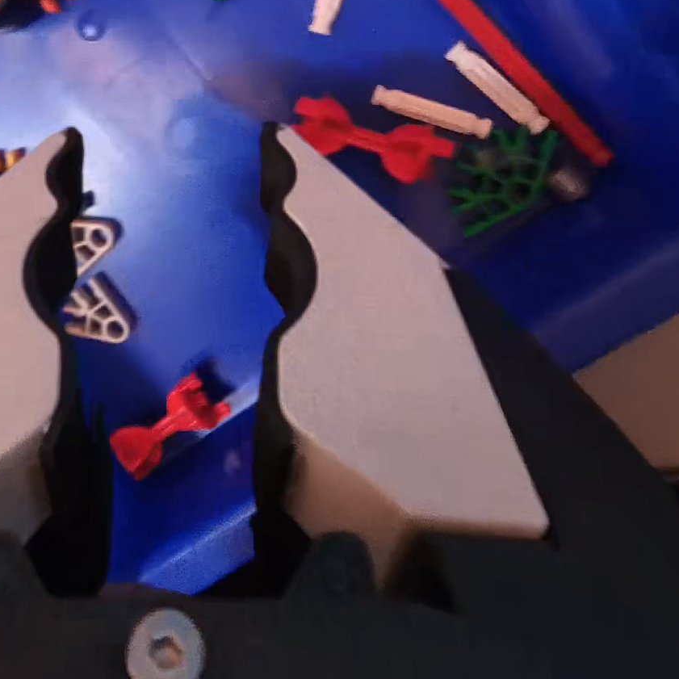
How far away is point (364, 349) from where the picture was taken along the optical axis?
0.280 ft

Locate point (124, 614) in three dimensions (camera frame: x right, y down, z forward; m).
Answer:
(-0.018, 0.021, 0.054)

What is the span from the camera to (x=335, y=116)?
0.18 meters

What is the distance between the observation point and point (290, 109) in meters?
0.19

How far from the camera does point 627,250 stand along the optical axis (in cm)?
17.0

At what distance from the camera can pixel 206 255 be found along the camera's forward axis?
0.684ft

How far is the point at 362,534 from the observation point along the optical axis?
0.07 m

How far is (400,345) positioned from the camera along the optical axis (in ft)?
0.28

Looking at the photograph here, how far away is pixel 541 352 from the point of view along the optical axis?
0.09 m

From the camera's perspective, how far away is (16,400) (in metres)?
0.07
